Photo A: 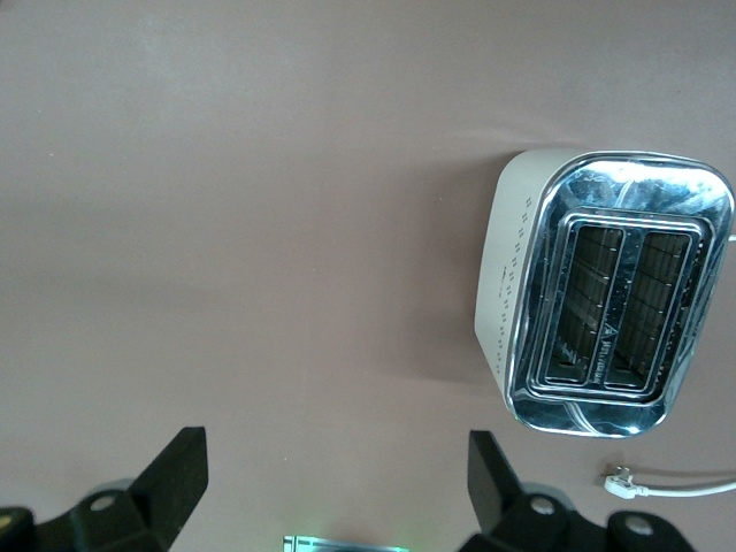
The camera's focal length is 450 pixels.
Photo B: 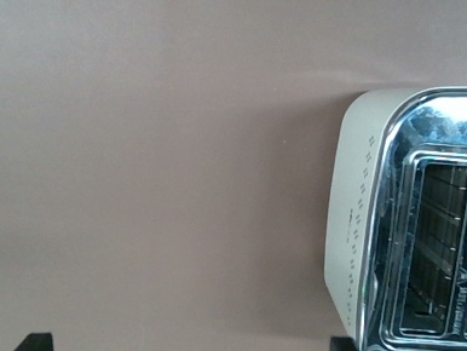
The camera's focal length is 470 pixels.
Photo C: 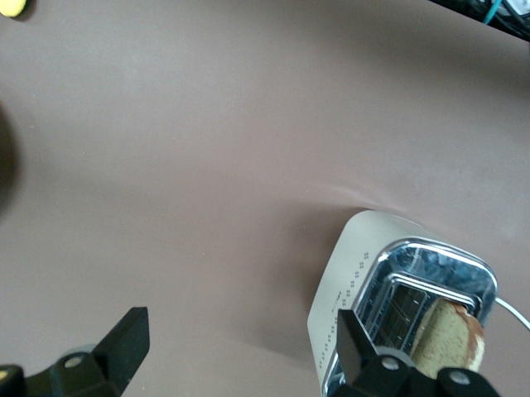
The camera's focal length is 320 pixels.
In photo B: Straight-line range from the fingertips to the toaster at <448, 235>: 28.2 cm.
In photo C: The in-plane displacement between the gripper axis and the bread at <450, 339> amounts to 21.4 cm right and 11.6 cm down.
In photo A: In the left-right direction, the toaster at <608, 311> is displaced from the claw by 20.8 cm right.
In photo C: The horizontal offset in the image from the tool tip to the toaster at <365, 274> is 12.7 cm right.
